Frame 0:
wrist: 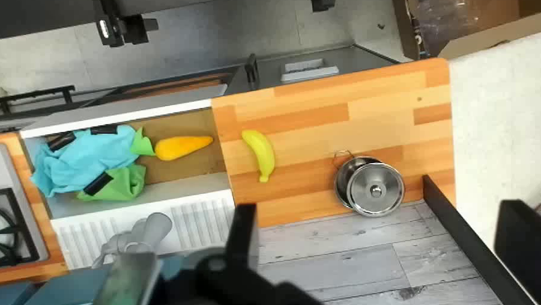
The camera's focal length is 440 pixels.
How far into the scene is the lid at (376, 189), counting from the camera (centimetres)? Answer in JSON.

{"value_cm": 73}

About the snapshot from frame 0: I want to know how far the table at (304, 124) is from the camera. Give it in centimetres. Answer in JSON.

{"value_cm": 74}

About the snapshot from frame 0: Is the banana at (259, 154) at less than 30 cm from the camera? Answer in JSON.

{"value": false}

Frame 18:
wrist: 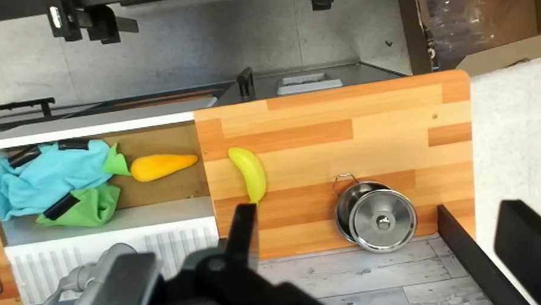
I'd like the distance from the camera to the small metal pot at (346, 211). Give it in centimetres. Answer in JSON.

{"value_cm": 64}

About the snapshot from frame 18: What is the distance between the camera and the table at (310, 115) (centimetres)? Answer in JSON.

{"value_cm": 63}

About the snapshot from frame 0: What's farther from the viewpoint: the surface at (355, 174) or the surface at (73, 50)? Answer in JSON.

{"value": "surface at (73, 50)"}

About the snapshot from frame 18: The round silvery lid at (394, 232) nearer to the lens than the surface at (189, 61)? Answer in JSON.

{"value": true}

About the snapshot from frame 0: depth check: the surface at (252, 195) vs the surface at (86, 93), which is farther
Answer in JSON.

{"value": "surface at (86, 93)"}

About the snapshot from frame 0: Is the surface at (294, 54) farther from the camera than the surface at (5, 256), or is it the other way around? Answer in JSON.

{"value": "surface at (294, 54)"}

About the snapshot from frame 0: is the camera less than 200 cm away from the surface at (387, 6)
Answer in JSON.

{"value": true}

